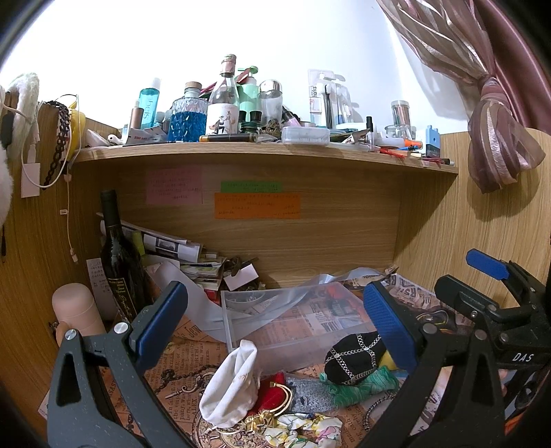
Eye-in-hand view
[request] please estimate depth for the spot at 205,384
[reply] 23.7cm from the camera.
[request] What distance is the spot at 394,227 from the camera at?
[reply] Depth: 57.8cm.
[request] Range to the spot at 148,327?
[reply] That's 6.5cm.
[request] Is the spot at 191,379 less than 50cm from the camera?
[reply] yep
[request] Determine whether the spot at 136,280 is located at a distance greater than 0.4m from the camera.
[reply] nope
